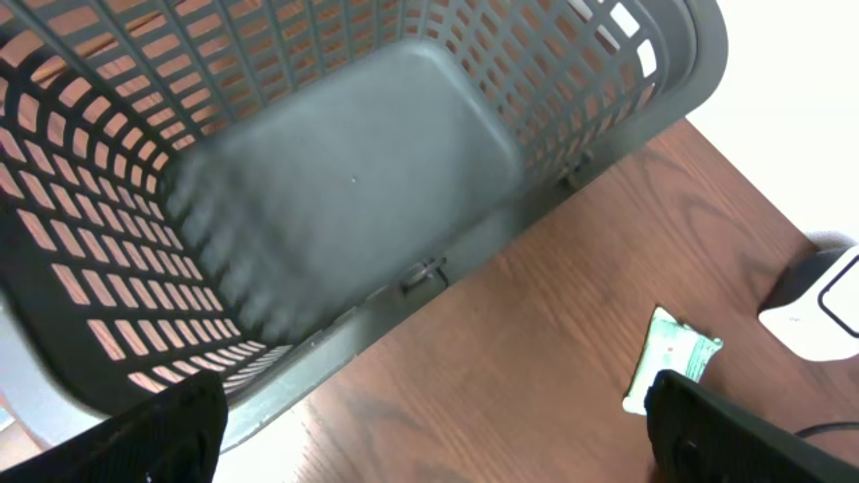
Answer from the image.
The gripper needs to line up with the grey basket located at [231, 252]; what side-to-side move does that take?
Answer:
left 21.3cm
From the camera, how far is the grey basket?
Answer:
46.1cm
